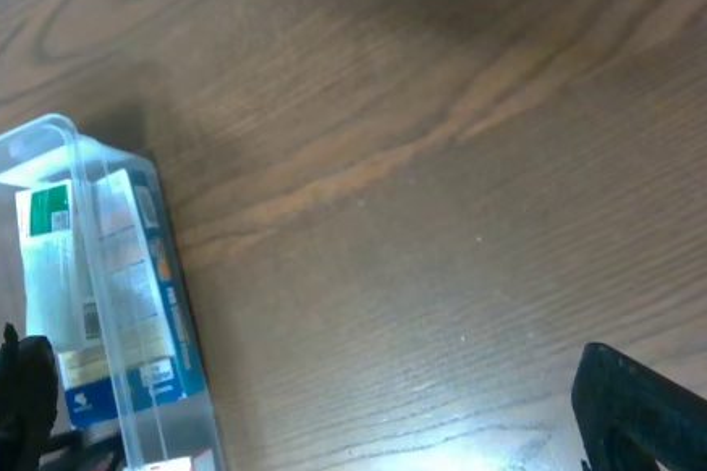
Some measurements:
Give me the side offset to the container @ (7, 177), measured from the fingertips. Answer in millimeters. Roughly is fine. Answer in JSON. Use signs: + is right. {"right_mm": -230}
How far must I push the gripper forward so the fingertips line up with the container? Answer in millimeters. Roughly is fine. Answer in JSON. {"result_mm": 284}
